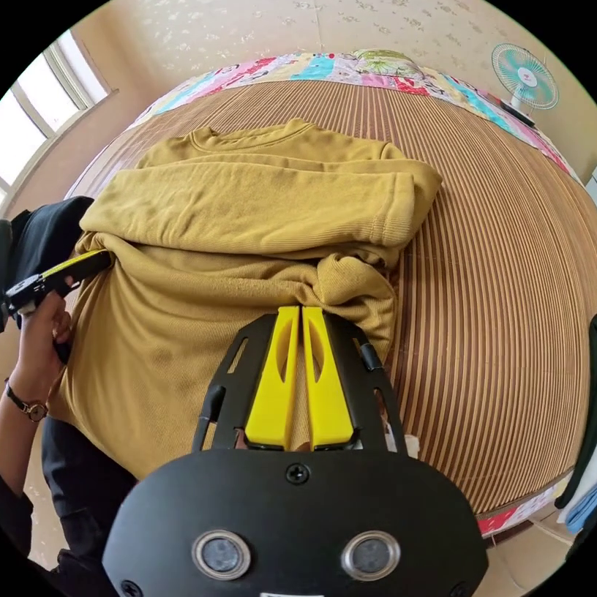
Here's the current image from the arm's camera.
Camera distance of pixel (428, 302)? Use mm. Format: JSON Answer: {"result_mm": 175}
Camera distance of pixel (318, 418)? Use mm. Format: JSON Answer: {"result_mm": 61}
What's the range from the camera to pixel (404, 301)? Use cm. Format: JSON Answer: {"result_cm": 17.7}
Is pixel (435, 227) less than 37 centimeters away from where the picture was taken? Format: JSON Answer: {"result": true}
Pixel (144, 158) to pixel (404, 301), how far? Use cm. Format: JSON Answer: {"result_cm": 62.0}
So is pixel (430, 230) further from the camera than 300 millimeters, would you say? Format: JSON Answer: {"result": false}
